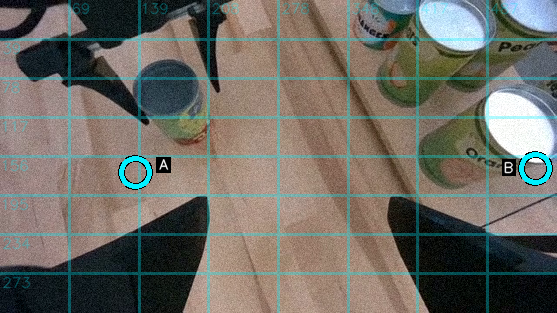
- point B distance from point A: 457 mm
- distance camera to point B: 315 mm
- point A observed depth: 339 mm
